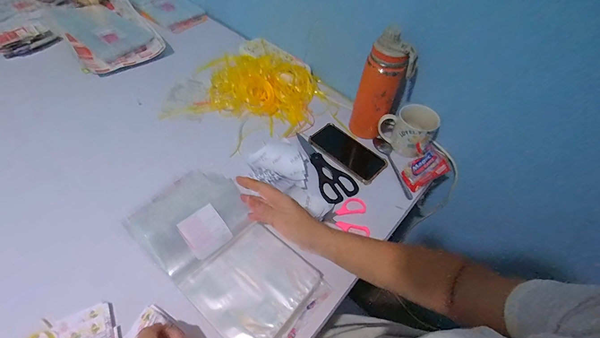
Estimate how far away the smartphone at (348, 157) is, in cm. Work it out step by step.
Edge pixels: (316, 132), (378, 174)
Real size parallel to the image plane ≈ 16.5 cm
Size in the image = √((378 − 316)² + (174 − 132)²) = 75 px
Focal length ≈ 290 px
Distance = focal length × real size / size in the image = 290 × 16.5 / 75 = 63.8 cm
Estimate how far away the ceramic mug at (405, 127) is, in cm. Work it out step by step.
Edge pixels: (430, 107), (394, 151)
Real size parallel to the image plane ≈ 12.1 cm
Size in the image = √((430 − 394)² + (151 − 107)²) = 57 px
Distance = focal length × real size / size in the image = 290 × 12.1 / 57 = 61.6 cm
